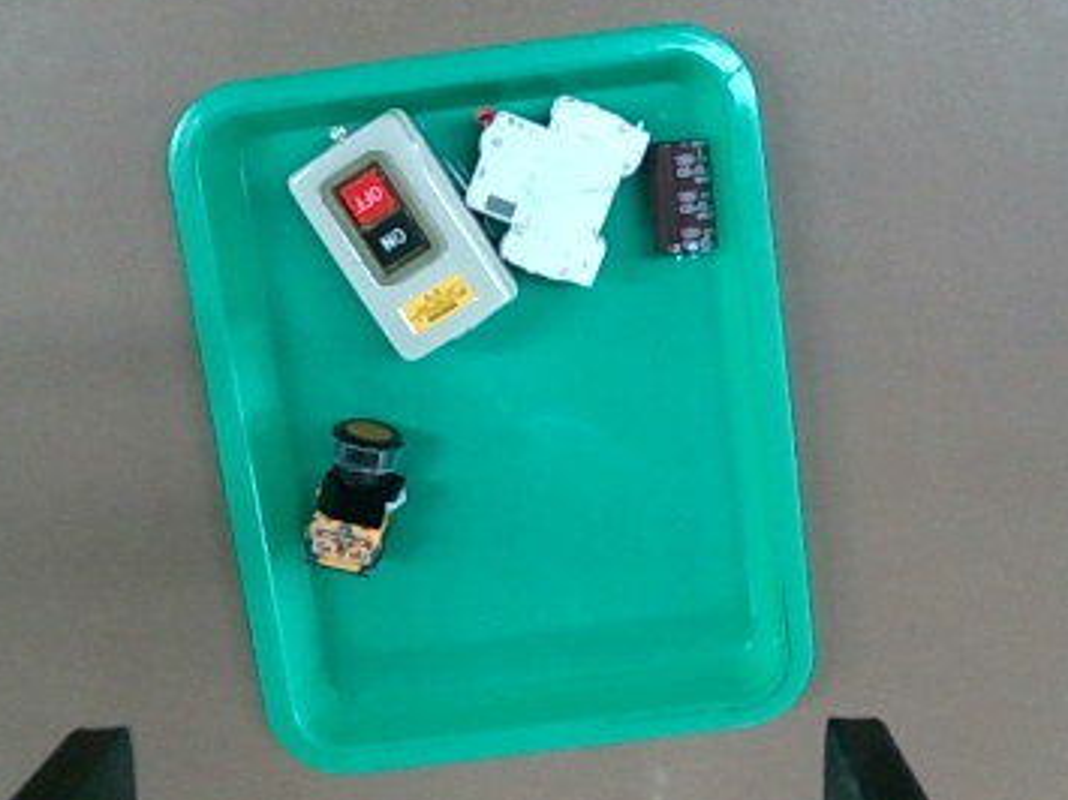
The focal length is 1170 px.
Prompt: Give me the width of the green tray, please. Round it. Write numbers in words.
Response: twenty-six centimetres

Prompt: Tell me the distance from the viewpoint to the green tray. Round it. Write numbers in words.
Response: fifty-eight centimetres

